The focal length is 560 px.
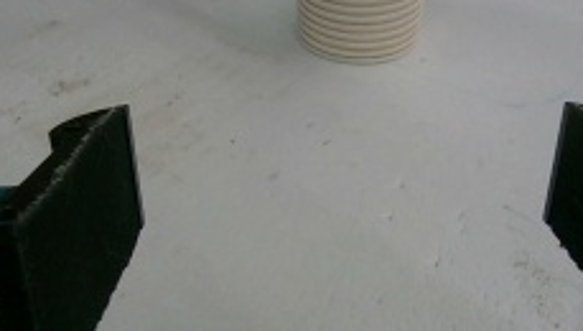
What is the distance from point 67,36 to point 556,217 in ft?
1.023

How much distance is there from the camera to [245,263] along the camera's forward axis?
211 millimetres

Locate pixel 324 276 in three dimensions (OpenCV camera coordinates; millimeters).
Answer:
(12, 41, 205)

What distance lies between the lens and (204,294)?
202mm

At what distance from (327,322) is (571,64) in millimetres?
208

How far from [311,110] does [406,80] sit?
0.056 metres

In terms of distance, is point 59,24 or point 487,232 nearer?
point 487,232

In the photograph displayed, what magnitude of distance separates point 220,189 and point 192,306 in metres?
0.058

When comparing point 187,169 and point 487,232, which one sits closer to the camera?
point 487,232

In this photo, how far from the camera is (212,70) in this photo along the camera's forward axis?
30.8cm

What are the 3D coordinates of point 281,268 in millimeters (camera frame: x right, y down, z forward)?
(-4, 39, 208)

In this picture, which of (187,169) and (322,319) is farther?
(187,169)

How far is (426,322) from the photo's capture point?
19.0 cm

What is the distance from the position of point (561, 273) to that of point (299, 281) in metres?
0.096

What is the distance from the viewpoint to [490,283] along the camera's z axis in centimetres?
20.0

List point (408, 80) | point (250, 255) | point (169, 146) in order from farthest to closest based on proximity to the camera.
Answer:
point (408, 80), point (169, 146), point (250, 255)

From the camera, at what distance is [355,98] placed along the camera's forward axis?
28.3cm

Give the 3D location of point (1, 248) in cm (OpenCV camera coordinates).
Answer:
(-3.6, 1.0, 7.0)

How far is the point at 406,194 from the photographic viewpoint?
0.764 ft

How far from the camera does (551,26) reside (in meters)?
0.328

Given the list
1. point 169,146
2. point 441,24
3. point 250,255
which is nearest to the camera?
point 250,255

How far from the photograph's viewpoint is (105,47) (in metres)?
0.330

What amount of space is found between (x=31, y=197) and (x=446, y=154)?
20.4 centimetres
